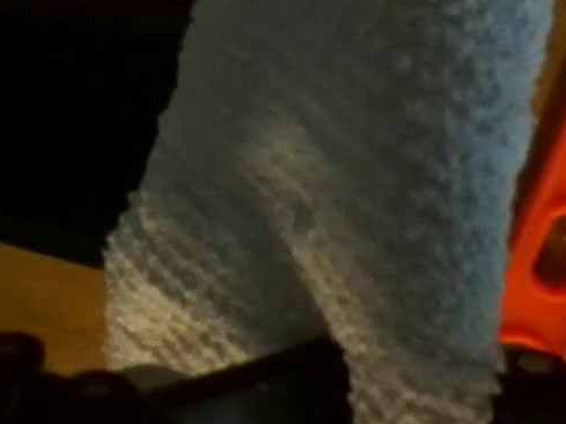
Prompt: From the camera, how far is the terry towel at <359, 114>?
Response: Around 13.2 centimeters.

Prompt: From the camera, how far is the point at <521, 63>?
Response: Around 13.4 centimeters.

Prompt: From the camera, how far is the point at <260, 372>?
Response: Around 12.7 centimeters.

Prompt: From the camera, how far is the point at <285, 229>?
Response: Around 14.2 centimeters.

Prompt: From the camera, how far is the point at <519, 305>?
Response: Around 37.5 centimeters.

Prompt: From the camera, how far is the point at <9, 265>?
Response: Around 42.4 centimeters.

